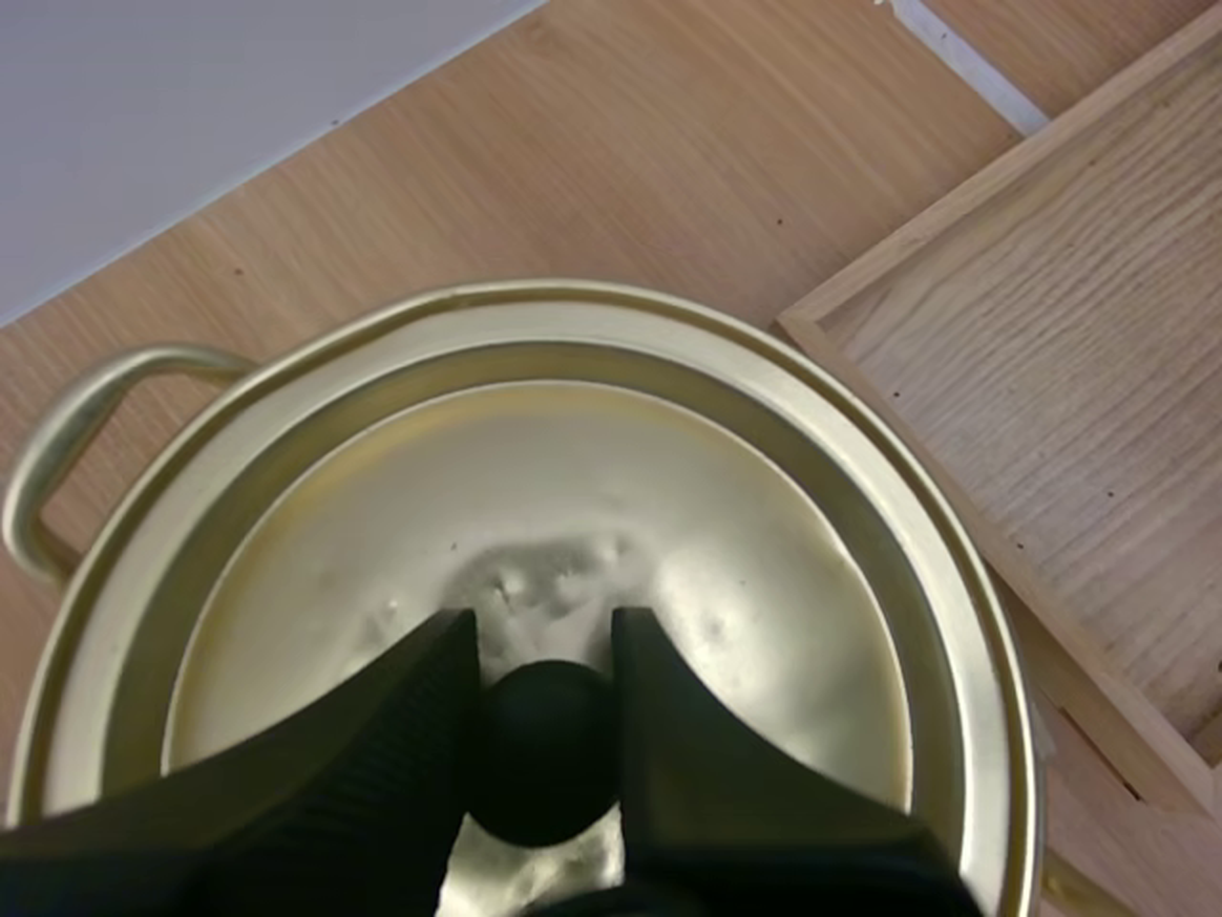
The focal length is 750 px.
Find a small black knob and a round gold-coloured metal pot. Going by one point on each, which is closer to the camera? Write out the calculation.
Small black knob: at (545, 740), depth ~ 11.5 cm
Round gold-coloured metal pot: at (531, 453), depth ~ 14.5 cm
Depths: 11.5 < 14.5
Answer: small black knob
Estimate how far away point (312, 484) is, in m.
0.141
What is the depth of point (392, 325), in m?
0.143
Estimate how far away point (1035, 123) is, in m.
0.250
